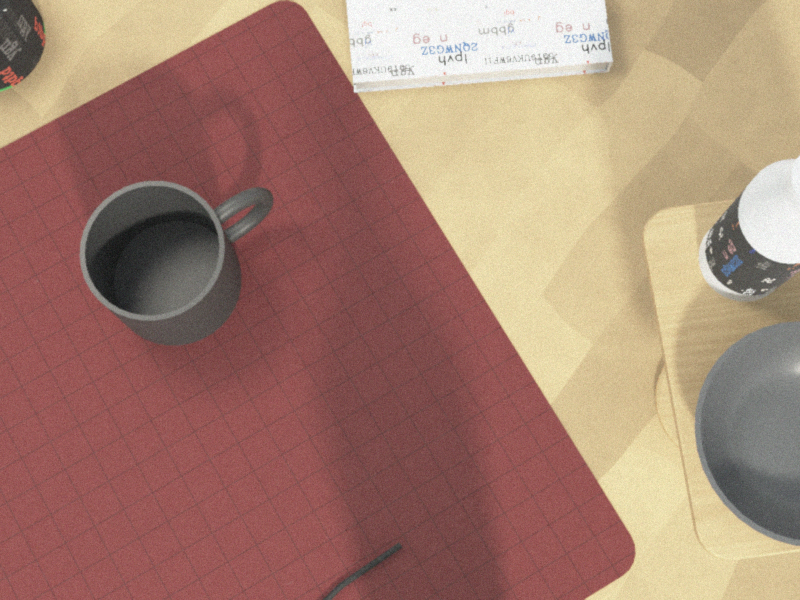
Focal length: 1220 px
true distance point (719, 335) to the mug at (168, 258)	34.6 cm.
distance between point (216, 251) and point (131, 248)	5.4 cm.
nearest pick (point (131, 248), point (719, 335))	Point (719, 335).
depth of point (216, 251)	78.0 cm.
the mug at (168, 258) depth estimate	77.9 cm.
point (785, 188) → point (562, 63) length	28.8 cm.
point (191, 139) distance from point (1, 423)	21.7 cm.
